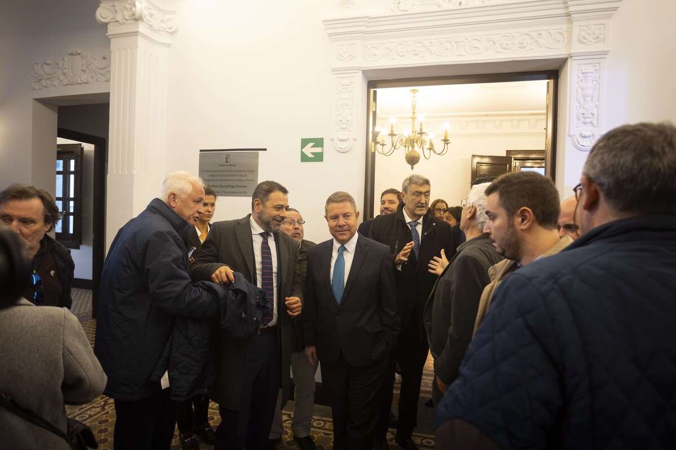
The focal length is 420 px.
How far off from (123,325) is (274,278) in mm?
882

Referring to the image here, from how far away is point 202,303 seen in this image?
7.14ft

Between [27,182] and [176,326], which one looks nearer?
[176,326]

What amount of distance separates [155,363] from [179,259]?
1.84ft

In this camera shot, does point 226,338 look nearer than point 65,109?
Yes

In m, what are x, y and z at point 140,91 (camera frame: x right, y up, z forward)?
(-2.00, 1.35, 4.23)

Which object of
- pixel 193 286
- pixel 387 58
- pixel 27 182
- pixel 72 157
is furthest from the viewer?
pixel 72 157

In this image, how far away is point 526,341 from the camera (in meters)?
0.79

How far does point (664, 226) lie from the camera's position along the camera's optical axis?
31.4 inches

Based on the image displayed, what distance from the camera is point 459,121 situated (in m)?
9.06

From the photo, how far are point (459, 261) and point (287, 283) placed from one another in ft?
3.79

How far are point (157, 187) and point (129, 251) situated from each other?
2486 millimetres

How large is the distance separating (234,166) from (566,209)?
3.13 metres

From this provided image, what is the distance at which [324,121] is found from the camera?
410cm

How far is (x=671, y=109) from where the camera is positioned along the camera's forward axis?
103 inches

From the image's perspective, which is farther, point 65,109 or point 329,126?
point 65,109

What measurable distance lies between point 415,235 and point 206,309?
6.21ft

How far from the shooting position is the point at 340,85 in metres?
4.02

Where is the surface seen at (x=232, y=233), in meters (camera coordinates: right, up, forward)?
(-0.67, -0.06, 2.64)

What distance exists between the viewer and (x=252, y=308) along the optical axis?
7.43 ft

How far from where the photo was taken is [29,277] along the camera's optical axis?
0.82 m

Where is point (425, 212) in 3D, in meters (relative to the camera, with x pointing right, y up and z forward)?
(0.73, 0.11, 3.50)

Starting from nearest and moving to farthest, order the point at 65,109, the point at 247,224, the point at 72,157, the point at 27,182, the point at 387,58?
1. the point at 247,224
2. the point at 387,58
3. the point at 27,182
4. the point at 65,109
5. the point at 72,157
